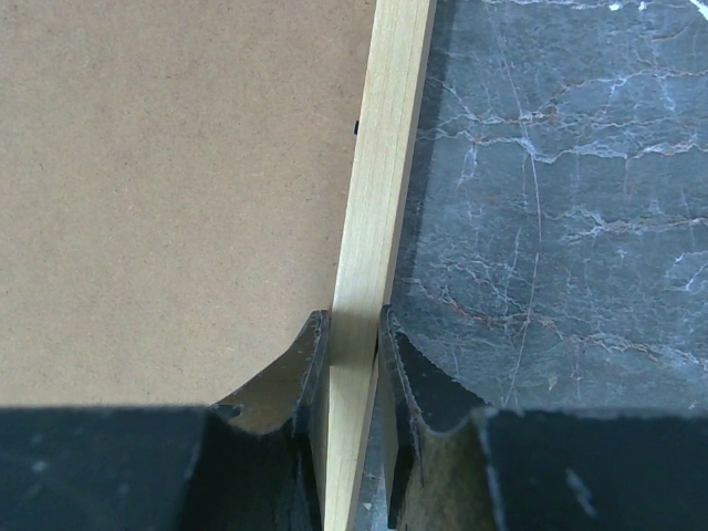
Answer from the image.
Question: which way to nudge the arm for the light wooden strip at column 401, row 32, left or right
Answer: right

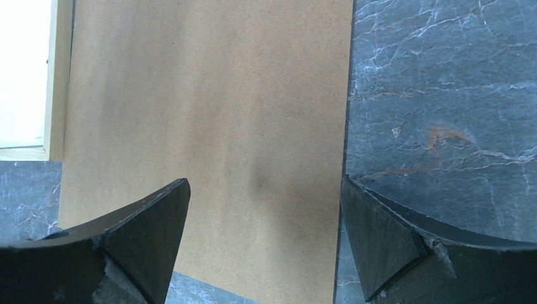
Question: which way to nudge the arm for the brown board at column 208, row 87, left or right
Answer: left

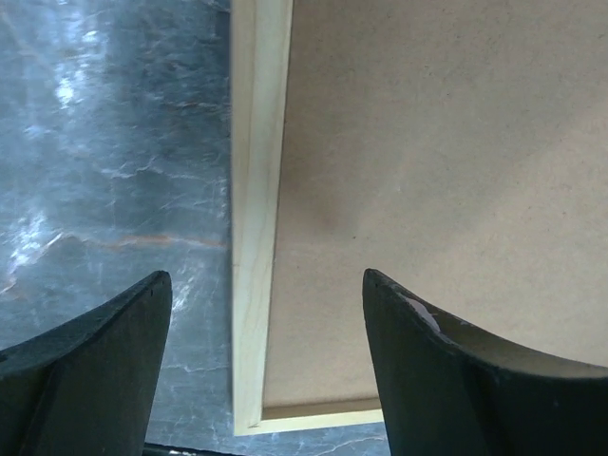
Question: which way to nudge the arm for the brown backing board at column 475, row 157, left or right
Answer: right

